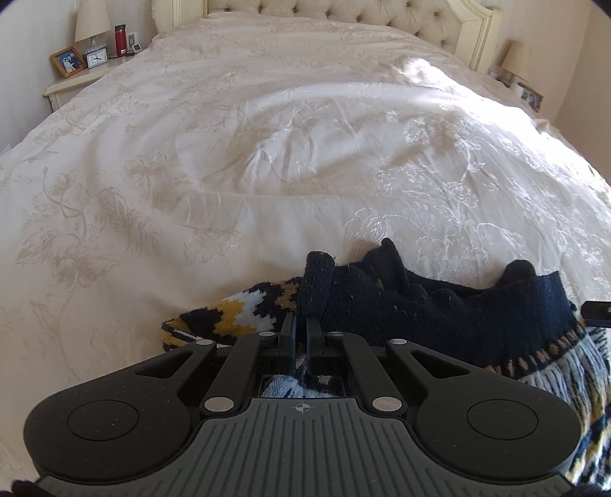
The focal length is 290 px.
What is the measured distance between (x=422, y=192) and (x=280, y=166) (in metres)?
0.158

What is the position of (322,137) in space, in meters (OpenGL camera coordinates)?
(0.026, 0.150, -0.342)

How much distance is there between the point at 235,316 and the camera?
16.2cm

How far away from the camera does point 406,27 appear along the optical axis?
3.370ft

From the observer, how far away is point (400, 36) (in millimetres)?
898

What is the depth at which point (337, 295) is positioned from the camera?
16.2cm

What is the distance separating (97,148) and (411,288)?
0.393m

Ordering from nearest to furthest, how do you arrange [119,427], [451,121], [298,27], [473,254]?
[119,427] → [473,254] → [451,121] → [298,27]

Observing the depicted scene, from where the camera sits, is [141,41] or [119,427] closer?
[119,427]

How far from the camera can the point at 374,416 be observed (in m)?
0.057

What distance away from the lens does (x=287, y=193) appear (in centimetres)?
25.1

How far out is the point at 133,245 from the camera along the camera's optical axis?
0.198 meters

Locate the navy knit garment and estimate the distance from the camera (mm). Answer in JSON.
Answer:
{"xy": [438, 306], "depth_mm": 179}

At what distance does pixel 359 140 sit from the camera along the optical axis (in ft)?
1.168

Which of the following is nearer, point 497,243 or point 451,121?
point 497,243

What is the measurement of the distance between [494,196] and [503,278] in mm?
155

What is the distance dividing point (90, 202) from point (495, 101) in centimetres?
116.7

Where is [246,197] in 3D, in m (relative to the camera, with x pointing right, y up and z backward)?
(-0.048, 0.050, -0.234)
